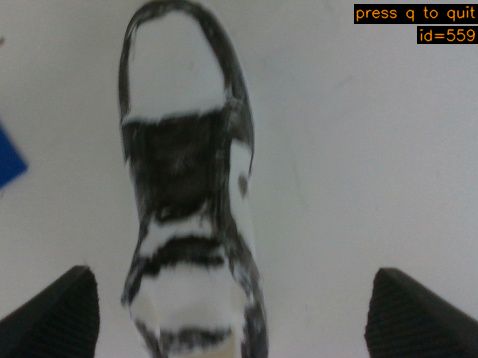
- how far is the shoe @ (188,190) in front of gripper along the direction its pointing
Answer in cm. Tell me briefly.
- 4.0 cm from the fingertips.
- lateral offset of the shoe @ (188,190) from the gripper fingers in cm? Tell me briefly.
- From here, 1.2 cm to the left.
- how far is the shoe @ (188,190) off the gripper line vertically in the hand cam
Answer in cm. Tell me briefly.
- I'd say 1.7 cm up.
